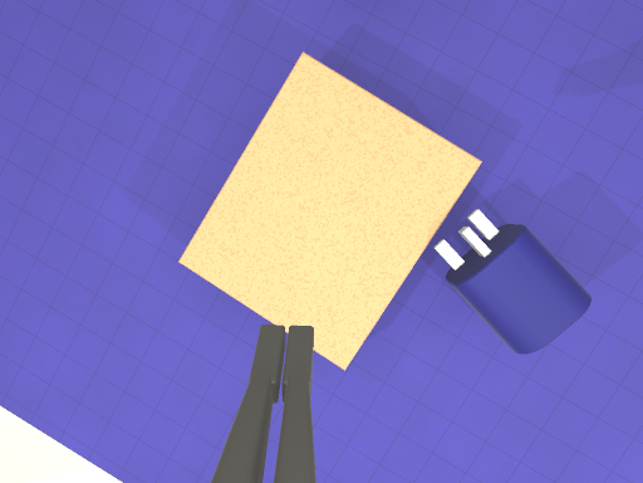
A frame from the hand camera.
Comparing how far point 54,133 and the plug near 515,284 are from the camera, the nearer is the plug near 515,284.
Seen from the camera, the box near 328,209 lies at a depth of 20.5cm.
The z-distance from the camera to point 285,413 is 8.8cm.
The depth at point 531,58 is 21.9cm.
The depth of point 555,291 is 18.2cm.
Point 8,469 sits 126.8cm from the camera.
The picture puts point 546,243 at a depth of 22.4cm.
